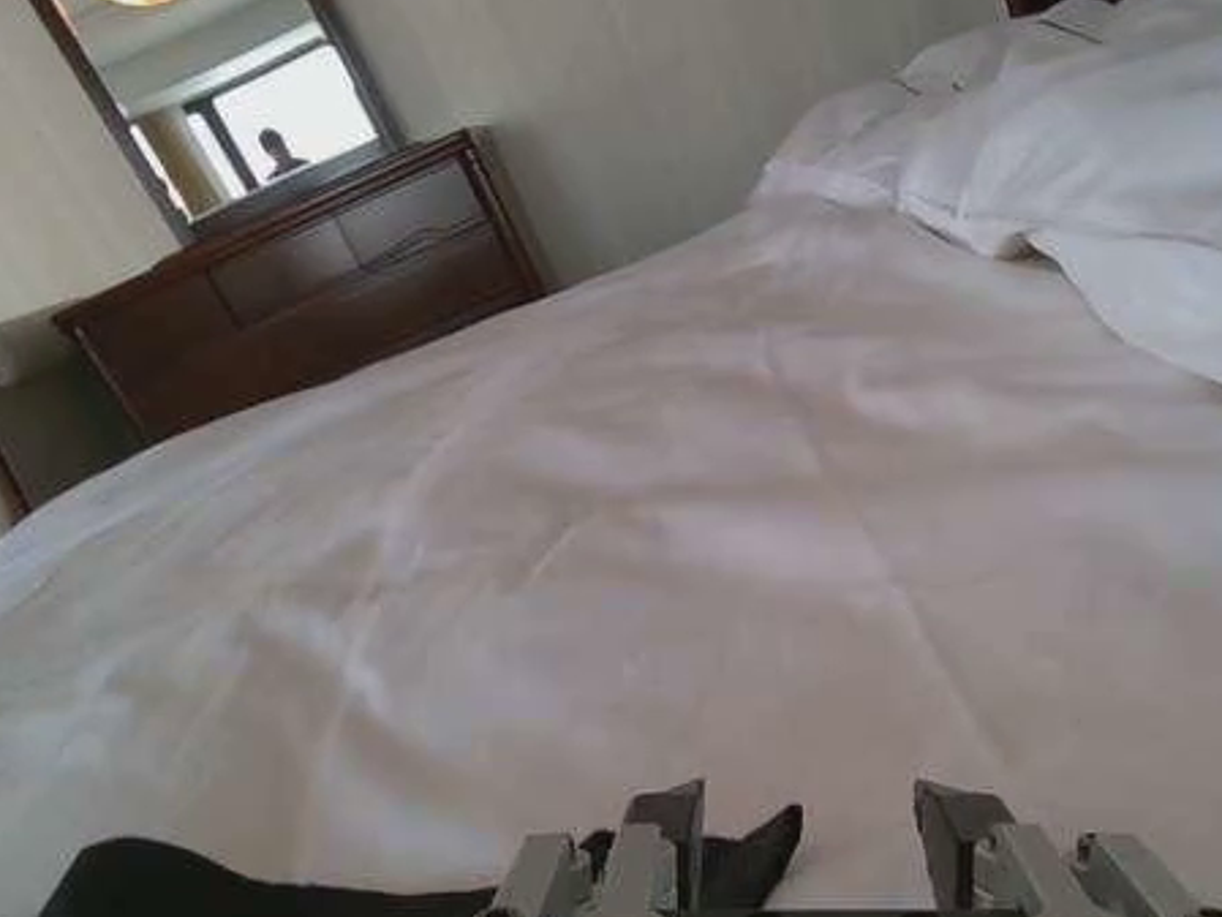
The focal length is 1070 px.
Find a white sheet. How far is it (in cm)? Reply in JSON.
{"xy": [815, 512], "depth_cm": 46.2}
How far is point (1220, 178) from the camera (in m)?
0.405
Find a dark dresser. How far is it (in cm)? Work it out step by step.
Position in the image: (379, 265)
Edges: (100, 372), (510, 208)
Size in the image = √((510 - 100)² + (372 - 208)²) = 442 px
Real size ≈ 115.3 cm
Depth = focal length · real size / size in the image = 1070 · 115.3 / 442 = 279.1 cm
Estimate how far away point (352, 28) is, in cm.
294.8
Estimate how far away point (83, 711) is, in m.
0.583
